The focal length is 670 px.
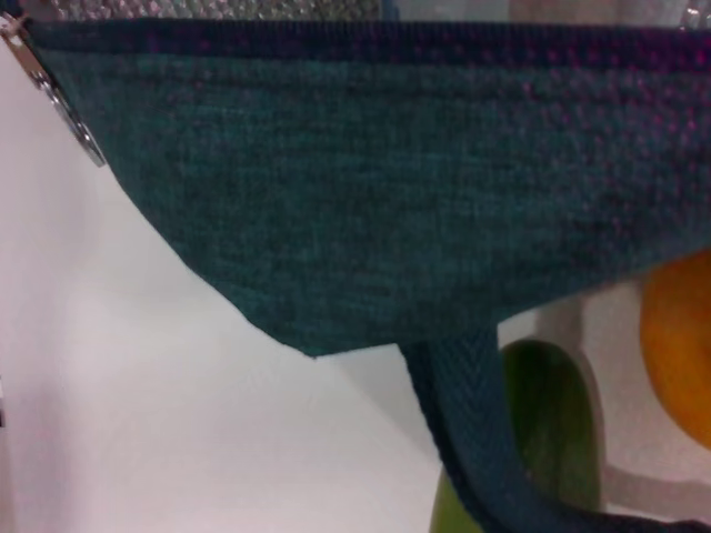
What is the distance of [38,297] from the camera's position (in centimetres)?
25.8

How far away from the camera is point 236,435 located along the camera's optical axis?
237mm

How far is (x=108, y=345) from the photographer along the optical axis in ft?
0.821

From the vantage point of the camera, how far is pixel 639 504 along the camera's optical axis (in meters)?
0.209

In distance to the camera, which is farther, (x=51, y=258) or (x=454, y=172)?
(x=51, y=258)

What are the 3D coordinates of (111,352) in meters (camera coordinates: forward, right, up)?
(0.250, -0.093, -0.031)

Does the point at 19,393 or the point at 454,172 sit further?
the point at 19,393

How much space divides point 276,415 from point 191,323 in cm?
4.6

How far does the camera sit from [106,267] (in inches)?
10.03

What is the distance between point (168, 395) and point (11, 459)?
65mm

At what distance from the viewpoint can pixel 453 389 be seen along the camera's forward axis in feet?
0.373

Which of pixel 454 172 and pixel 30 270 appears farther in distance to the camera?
pixel 30 270

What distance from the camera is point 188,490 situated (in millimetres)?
237

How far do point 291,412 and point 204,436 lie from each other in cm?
3.3

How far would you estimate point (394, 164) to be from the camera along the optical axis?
0.322ft

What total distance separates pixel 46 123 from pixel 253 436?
0.148m

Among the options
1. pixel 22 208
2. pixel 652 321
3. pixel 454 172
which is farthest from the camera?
pixel 22 208

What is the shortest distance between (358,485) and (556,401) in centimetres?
7.3

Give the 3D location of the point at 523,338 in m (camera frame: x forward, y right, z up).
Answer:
(0.219, 0.052, -0.023)

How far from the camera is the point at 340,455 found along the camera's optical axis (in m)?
0.230

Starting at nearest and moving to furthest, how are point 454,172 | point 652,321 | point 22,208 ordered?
point 454,172
point 652,321
point 22,208

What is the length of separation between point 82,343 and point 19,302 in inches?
1.23

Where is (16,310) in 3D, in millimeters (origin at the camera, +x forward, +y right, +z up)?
(258, -132, -16)
